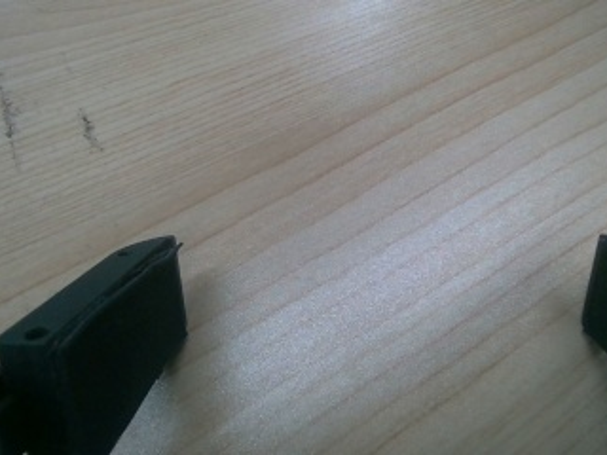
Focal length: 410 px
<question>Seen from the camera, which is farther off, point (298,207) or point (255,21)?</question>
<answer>Point (255,21).</answer>
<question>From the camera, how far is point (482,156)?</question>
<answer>4.5 in.</answer>
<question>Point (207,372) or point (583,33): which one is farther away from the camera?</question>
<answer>Point (583,33).</answer>
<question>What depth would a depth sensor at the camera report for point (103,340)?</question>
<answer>2.4 in.</answer>
